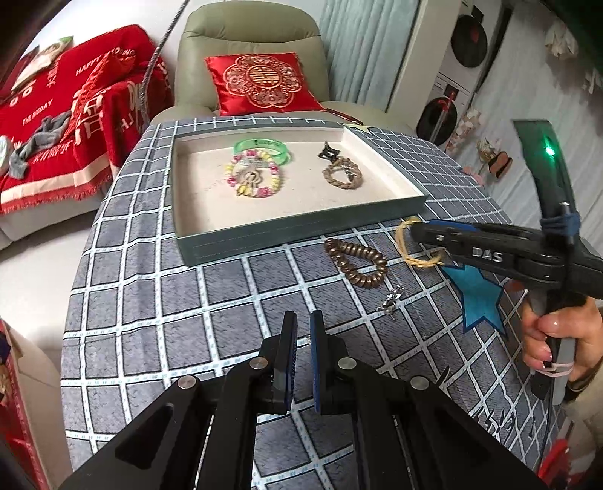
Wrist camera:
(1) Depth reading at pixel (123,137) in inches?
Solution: 20.6
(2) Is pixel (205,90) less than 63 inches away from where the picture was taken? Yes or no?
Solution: Yes
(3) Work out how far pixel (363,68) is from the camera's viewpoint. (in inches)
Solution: 33.8
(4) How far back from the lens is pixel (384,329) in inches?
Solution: 6.9
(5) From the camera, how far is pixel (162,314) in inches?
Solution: 5.9
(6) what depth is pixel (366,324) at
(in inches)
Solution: 6.9
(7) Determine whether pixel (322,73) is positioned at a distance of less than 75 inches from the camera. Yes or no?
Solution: Yes
